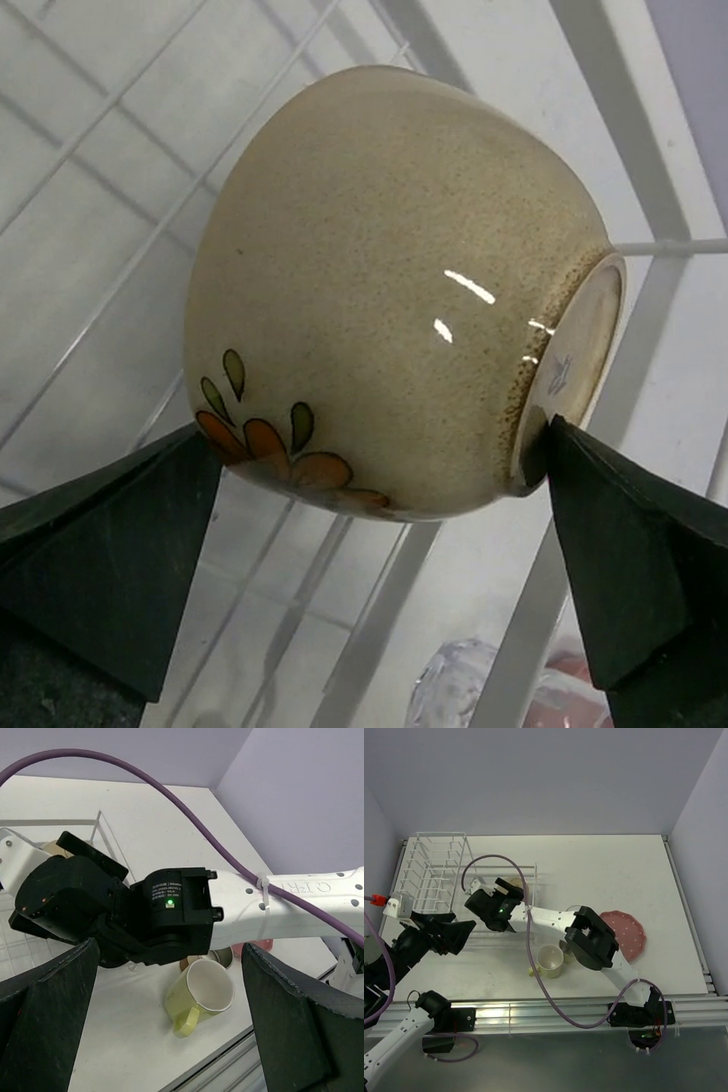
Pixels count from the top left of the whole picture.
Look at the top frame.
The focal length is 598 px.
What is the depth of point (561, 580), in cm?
17.7
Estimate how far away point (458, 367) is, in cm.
10.6
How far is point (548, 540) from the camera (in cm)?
18.6
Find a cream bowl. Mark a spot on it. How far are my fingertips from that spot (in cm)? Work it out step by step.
Where the fingertips would meet: at (380, 435), depth ≈ 14.9 cm
Cream bowl: at (390, 290), depth ≈ 10.4 cm
Ahead = object depth - fingertip depth = 10.4 - 14.9 = -4.5 cm
Right of the fingertips ≈ 0.3 cm
Down from the fingertips ≈ -3.1 cm
Distance = √(ahead² + right² + down²) = √((-4.5)² + 0.3² + (-3.1)²) = 5.5 cm
